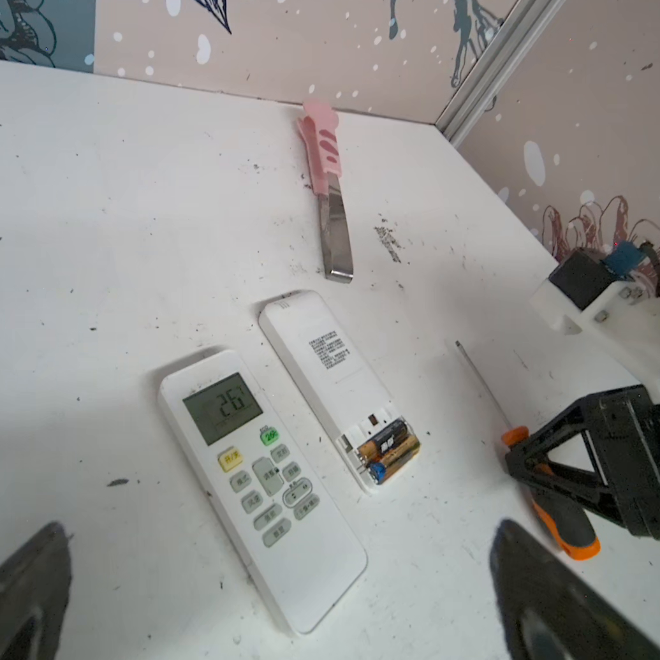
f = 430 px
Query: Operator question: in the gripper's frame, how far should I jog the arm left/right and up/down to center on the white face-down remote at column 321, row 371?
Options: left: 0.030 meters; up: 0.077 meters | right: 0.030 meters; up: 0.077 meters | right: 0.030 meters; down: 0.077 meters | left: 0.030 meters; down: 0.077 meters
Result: right: 0.030 meters; down: 0.077 meters
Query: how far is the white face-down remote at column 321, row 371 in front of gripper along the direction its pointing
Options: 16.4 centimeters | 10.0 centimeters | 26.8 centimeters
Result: 16.4 centimeters
